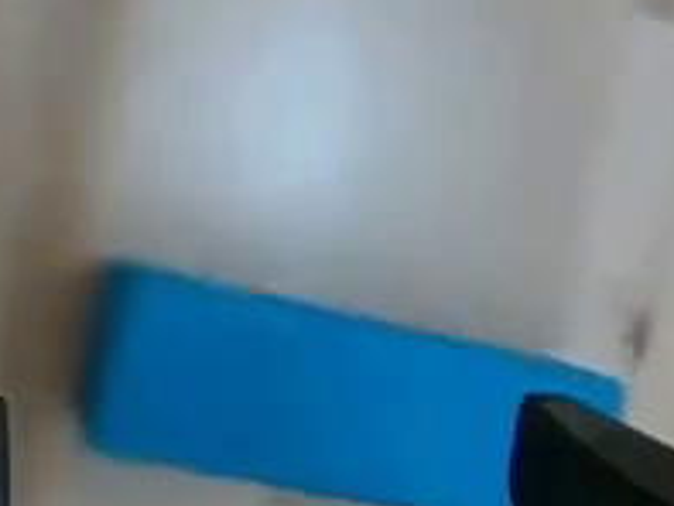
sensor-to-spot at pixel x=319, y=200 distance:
159 millimeters
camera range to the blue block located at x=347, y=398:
156 millimeters
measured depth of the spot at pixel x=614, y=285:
178 millimeters
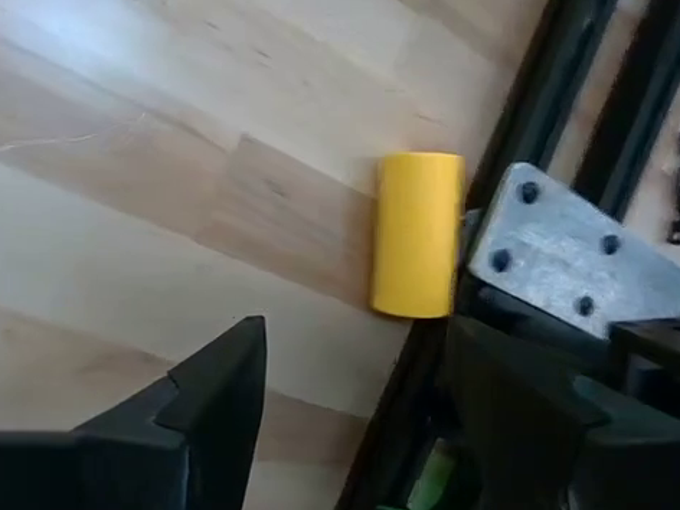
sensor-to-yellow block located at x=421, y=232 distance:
175 millimeters
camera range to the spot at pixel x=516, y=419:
77 millimeters
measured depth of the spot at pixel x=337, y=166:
184 millimeters
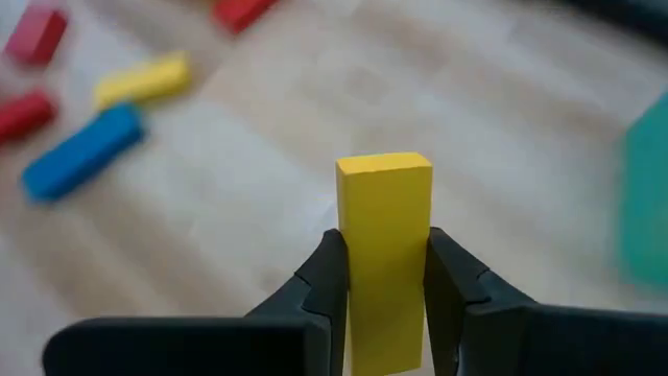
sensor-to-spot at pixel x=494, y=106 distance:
243 millimeters
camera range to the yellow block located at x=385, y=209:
93 millimeters
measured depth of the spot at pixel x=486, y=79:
251 millimeters
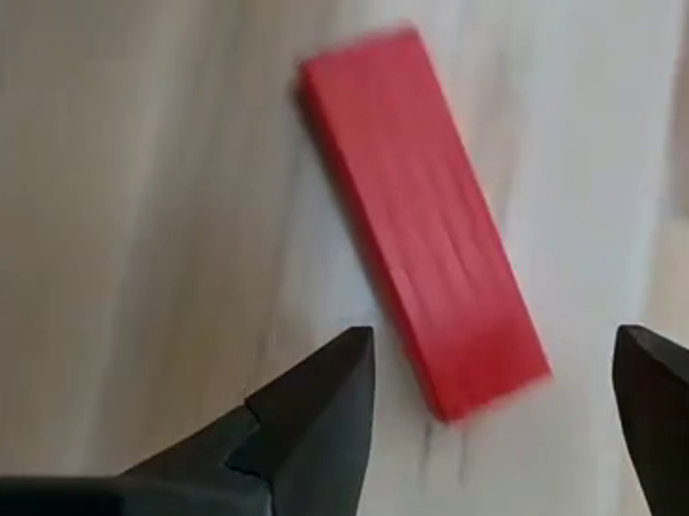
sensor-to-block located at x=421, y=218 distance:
140 millimeters
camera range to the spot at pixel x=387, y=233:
139 millimeters
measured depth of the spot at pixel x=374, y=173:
139 millimeters
